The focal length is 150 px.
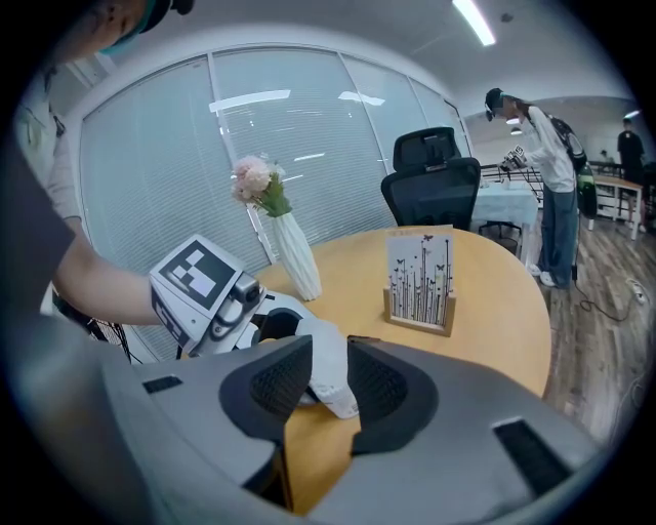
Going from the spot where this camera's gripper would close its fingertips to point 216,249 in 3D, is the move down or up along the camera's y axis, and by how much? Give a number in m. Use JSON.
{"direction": "up", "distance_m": 0.062}

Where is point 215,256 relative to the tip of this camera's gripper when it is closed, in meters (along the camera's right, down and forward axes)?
(-0.103, -0.055, 0.025)

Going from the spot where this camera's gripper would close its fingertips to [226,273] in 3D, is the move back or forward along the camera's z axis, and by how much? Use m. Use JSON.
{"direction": "forward", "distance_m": 0.024}

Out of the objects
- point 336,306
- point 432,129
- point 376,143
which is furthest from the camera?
point 376,143

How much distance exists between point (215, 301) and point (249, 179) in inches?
8.56

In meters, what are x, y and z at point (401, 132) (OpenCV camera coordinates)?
(0.735, -1.272, 1.211)

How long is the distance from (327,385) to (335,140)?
1.256 meters

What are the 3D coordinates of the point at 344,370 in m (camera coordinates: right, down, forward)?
(0.013, 0.090, 0.107)

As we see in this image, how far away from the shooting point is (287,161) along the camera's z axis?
82.9 centimetres

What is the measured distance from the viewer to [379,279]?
366 millimetres

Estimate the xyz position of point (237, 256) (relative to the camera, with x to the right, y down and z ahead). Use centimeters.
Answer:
(-51.5, -1.1, 79.8)

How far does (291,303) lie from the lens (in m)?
0.191

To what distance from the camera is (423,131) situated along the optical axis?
46.8cm

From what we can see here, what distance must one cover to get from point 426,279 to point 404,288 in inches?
1.42

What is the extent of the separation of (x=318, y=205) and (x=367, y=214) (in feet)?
1.352

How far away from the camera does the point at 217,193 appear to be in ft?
2.279

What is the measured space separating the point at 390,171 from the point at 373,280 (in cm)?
123.4

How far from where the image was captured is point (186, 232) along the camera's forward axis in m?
0.649

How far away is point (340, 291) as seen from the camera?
369mm

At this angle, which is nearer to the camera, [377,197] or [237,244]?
[237,244]

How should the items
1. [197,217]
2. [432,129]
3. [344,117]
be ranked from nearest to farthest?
[432,129], [197,217], [344,117]

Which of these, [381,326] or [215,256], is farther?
[381,326]

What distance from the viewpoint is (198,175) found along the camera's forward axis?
2.051 ft

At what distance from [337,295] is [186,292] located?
30.3 centimetres

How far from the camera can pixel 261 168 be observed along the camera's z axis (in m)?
0.238

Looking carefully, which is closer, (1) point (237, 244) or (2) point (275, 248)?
(1) point (237, 244)

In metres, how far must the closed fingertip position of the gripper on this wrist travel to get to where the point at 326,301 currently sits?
0.247
